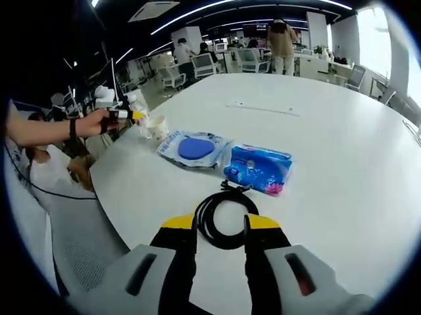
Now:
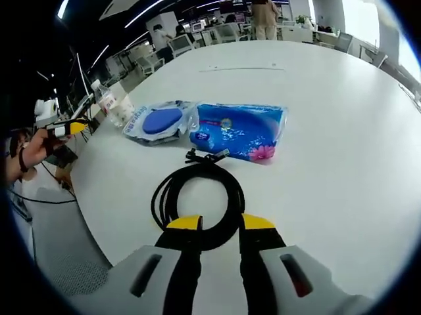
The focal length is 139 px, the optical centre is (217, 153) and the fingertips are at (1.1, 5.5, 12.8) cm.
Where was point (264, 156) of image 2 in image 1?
[275, 191]
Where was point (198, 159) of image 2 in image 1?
[230, 188]
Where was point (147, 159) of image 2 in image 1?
[183, 180]
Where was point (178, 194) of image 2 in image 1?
[214, 213]
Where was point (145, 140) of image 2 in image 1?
[182, 164]
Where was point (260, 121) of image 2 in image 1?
[275, 165]
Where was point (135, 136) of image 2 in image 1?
[171, 157]
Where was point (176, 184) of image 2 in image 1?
[212, 205]
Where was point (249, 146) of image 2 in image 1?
[266, 183]
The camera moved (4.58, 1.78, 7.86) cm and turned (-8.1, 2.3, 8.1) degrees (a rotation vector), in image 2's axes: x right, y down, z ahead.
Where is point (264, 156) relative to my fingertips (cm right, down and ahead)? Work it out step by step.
In image 1: (275, 191)
Lens distortion: small
With the camera's turn undone = (275, 191) rotated by (8.1, -2.3, -8.1) degrees = (270, 162)
Parallax in x = 270 − 264 = 6 px, too small to triangulate
Depth by eye ≈ 16.4 cm
Right of the camera ≈ 5.8 cm
Down from the camera ≈ 0.3 cm
From the fingertips = (right, down, depth) − fingertips = (5.8, 0.3, 16.4) − (1.1, 5.5, 12.8) = (4.7, -5.2, 3.6) cm
Between the fingers? no
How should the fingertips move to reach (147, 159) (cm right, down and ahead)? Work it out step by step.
In image 1: (183, 180)
Lens distortion: too large to triangulate
Depth by eye ≈ 23.0 cm
Right of the camera ≈ -12.8 cm
Down from the camera ≈ 1.0 cm
From the fingertips = (right, down, depth) − fingertips = (-12.8, 1.0, 23.0) − (1.1, 5.5, 12.8) = (-13.9, -4.5, 10.2) cm
Between the fingers? no
